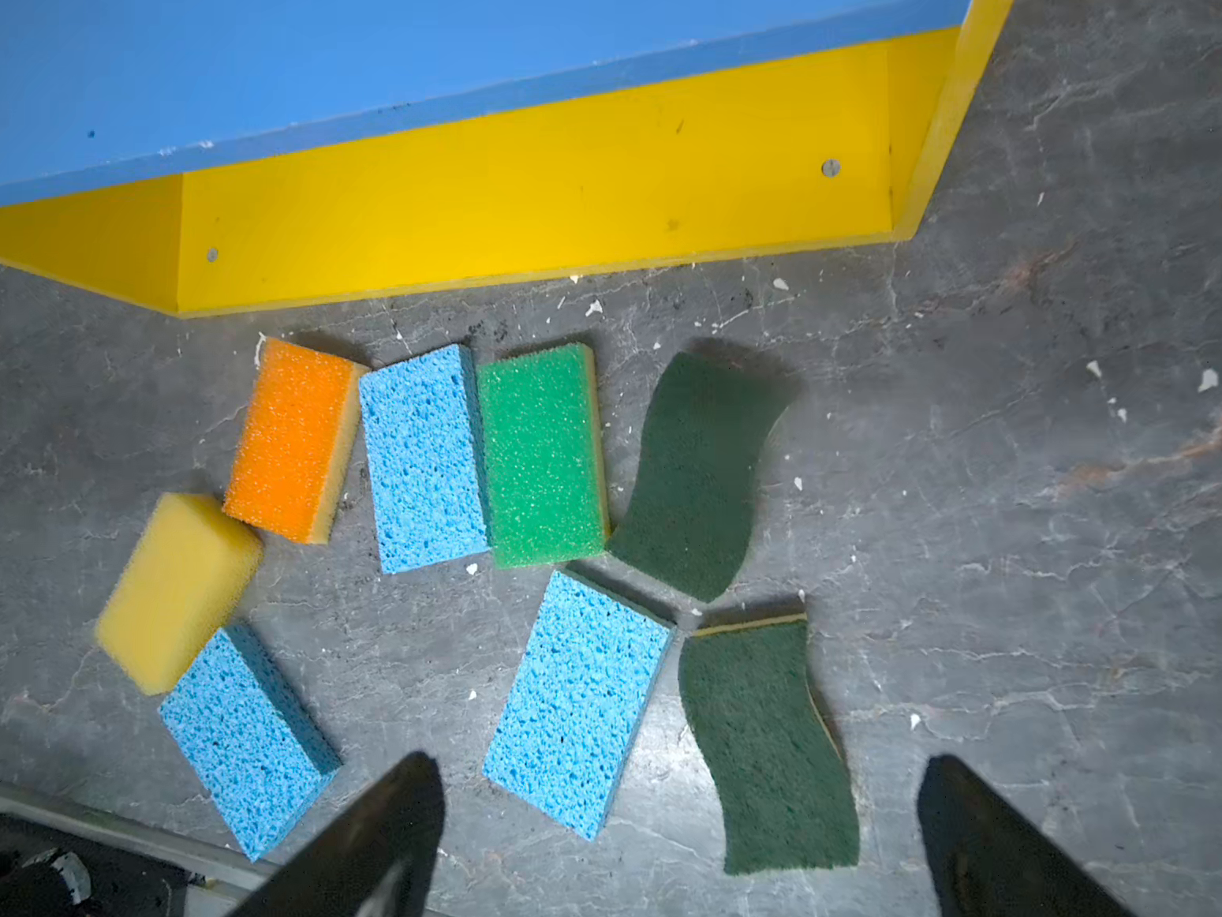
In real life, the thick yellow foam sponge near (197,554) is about 12.1 centimetres long.
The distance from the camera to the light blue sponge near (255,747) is 34.3 centimetres.
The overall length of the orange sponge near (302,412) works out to 11.3 centimetres.
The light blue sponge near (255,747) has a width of 8.2 centimetres.
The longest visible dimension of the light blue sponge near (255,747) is 12.4 centimetres.
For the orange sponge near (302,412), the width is 7.4 centimetres.
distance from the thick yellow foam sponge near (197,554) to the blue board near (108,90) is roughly 25.1 centimetres
